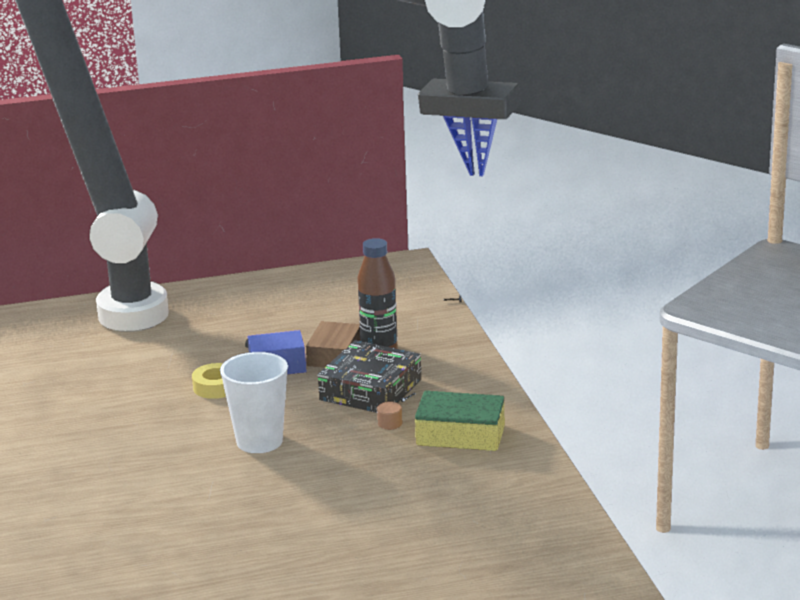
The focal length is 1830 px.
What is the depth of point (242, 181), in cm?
268.6
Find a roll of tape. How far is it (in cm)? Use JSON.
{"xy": [209, 381], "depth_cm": 224.1}
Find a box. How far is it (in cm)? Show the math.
Position in the image: (369, 376)
Edge pixels: (324, 368), (414, 386)
Span in pixels = sqrt((414 - 324)**2 + (386 - 368)**2) = 92 px
Physical span ~ 11.3 cm
Distance = focal length * physical span / span in pixels = 1830 * 11.3 / 92 = 224.8 cm
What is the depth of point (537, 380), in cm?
402.3
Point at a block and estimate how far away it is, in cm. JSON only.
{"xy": [282, 347], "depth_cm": 227.7}
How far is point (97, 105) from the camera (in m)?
2.315
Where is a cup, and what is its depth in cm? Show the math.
Position in the image: (256, 399)
Edge pixels: (254, 353), (254, 452)
Span in pixels = 452 - 353 = 99 px
Physical span ~ 11.6 cm
Distance = focal length * physical span / span in pixels = 1830 * 11.6 / 99 = 214.4 cm
